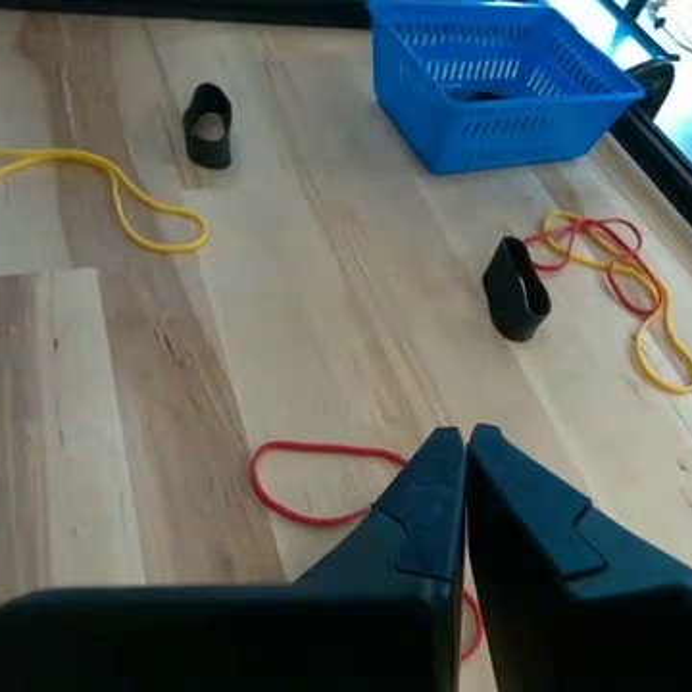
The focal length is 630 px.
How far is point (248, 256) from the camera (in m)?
0.303
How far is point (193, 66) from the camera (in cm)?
38.9
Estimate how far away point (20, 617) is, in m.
0.033
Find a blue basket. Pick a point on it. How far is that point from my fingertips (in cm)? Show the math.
Where the fingertips would meet: pixel (472, 451), depth ~ 10.9 cm
Blue basket: pixel (506, 77), depth ~ 46.3 cm
Ahead = object depth - fingertip depth = 46.3 - 10.9 = 35.4 cm
Right of the fingertips ~ 6.0 cm
Down from the fingertips ~ -21.7 cm
Distance = sqrt(ahead**2 + right**2 + down**2) = sqrt(35.4**2 + 6.0**2 + (-21.7)**2) = 42.0 cm
